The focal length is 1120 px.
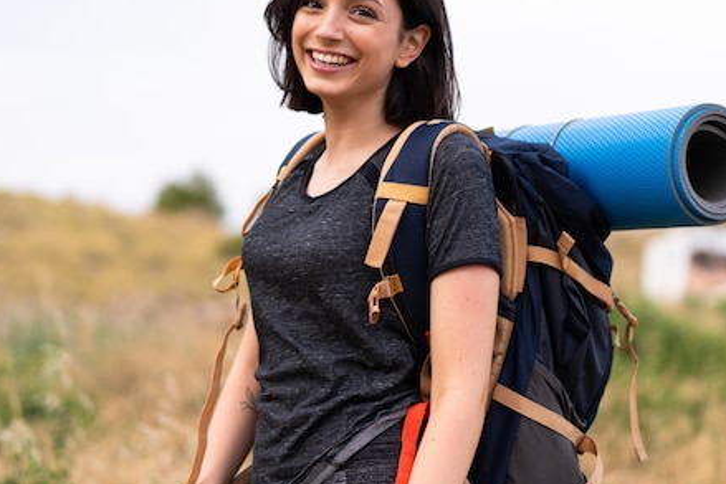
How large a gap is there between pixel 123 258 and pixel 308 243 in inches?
1297

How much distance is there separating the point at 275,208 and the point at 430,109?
0.38 metres

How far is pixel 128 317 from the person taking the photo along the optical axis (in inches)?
562

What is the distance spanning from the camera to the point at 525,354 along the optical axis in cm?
207

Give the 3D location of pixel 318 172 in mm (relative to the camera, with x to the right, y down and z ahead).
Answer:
(-92, -143, 2301)

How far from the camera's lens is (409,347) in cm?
207

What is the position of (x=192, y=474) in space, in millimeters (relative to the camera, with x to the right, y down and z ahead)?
(-363, 497, 2408)

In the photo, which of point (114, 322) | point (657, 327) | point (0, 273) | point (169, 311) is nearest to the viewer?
point (657, 327)

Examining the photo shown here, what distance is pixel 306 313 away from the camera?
211 centimetres

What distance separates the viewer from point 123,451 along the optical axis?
4841 mm

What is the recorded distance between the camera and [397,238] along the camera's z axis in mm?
2013

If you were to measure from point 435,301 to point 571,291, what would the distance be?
0.31 meters

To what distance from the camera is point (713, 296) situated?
1696 centimetres

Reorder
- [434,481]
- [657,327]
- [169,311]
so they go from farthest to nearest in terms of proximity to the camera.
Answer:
1. [169,311]
2. [657,327]
3. [434,481]

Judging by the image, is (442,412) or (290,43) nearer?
(442,412)

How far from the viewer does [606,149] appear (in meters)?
2.12

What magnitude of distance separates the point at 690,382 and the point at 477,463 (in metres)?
7.19

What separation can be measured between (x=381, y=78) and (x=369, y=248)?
399 millimetres

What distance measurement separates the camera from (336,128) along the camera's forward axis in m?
2.30

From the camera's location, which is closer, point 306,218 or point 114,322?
point 306,218

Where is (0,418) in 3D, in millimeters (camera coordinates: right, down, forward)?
(-2254, 1100, 7035)

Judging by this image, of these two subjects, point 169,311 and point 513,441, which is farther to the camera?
point 169,311

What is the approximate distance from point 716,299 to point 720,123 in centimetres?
1455
